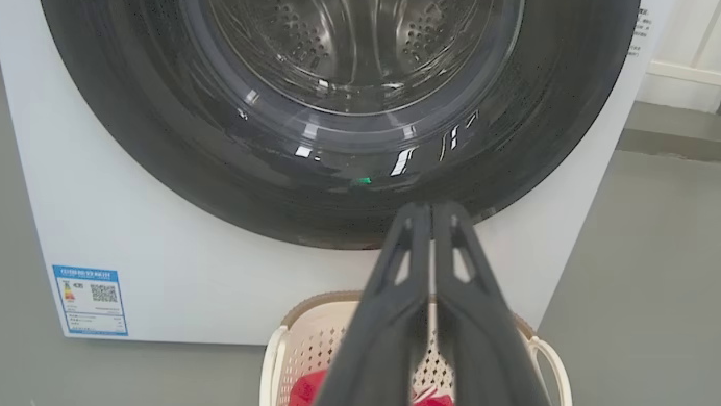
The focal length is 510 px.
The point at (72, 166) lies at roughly 548mm from the camera.
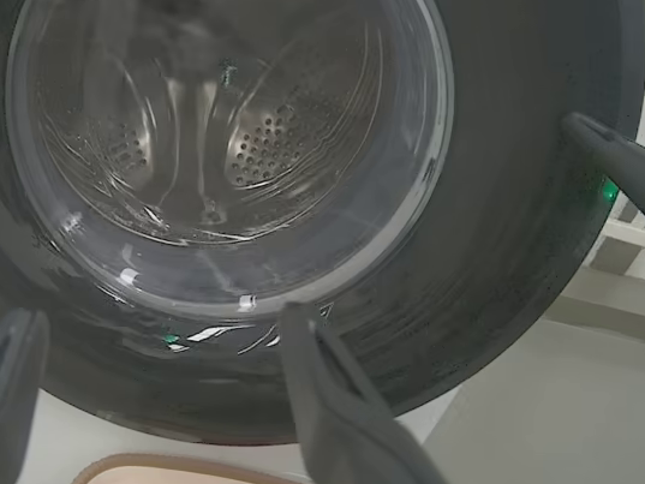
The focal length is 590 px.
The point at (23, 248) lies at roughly 423mm from the camera.
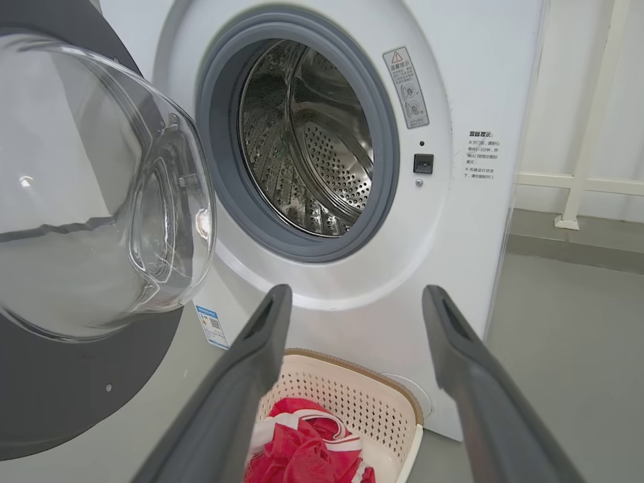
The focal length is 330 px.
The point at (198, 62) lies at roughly 510mm from the camera.
